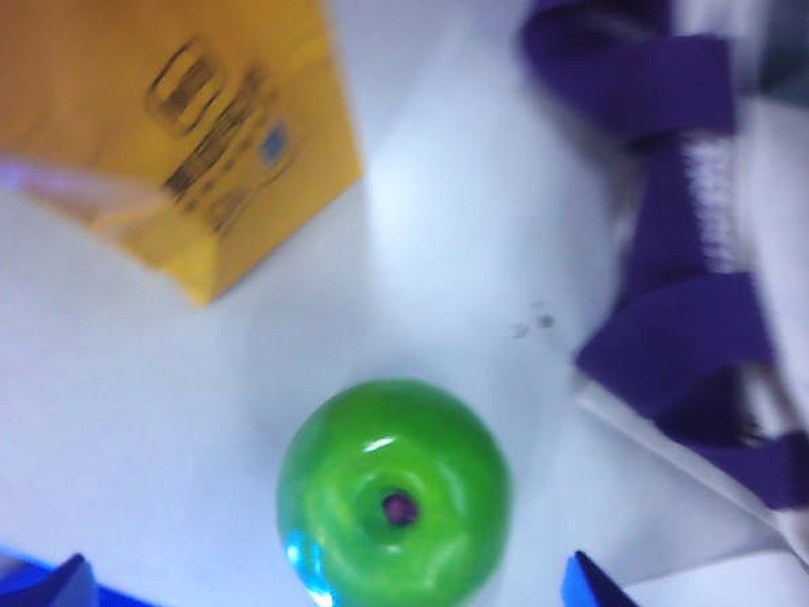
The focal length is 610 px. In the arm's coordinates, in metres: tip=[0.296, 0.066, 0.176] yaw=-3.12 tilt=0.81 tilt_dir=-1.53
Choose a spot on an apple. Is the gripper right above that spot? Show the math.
Apple: pixel (396, 504)
Where the gripper would land: (366, 526)
Gap right in the image ~ 0.009 m
Gap up in the image ~ 0.006 m
Image right, in the arm's axes = (cos(yaw), sin(yaw)) = (cos(-3.12), sin(-3.12)) = (-1.000, -0.022)
Image up, in the arm's axes = (-sin(yaw), cos(yaw)) = (0.022, -1.000)
Move = gap right * image right + gap up * image up = 0.009 * (-1.000, -0.022) + 0.006 * (0.022, -1.000) = (-0.009, -0.006) m
Target = tip + move = (0.296, 0.066) + (-0.009, -0.006) = (0.287, 0.060) m
Distance to move = sqrt((-0.009)**2 + (-0.006)**2) = 0.011 m
Lined up (within 0.02 m)? 0.011 < 0.02, so yes
